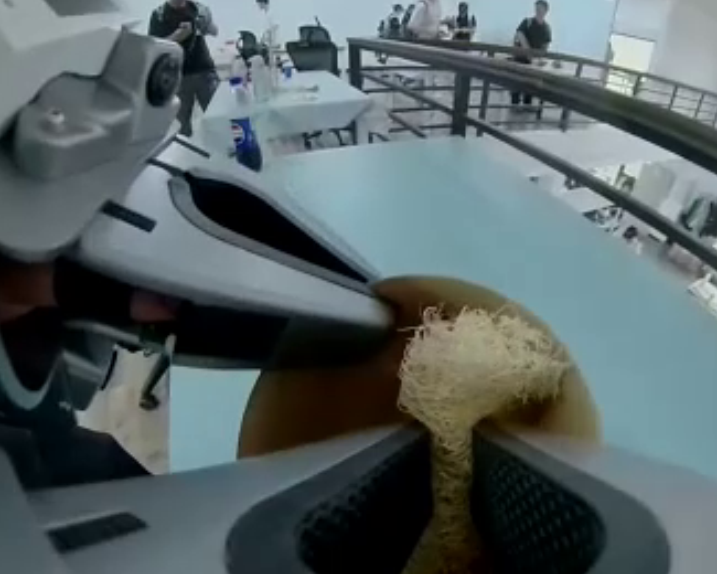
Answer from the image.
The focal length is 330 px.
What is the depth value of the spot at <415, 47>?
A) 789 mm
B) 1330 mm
B)
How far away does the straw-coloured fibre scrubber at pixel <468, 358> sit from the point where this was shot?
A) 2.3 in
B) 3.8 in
B)
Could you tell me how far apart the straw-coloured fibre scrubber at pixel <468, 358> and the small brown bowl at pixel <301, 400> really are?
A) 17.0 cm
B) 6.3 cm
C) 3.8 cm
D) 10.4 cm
B)
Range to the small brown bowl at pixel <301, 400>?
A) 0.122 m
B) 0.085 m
A)
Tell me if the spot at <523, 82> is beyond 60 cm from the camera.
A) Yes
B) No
A)
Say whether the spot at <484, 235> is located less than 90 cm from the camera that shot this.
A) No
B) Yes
B)
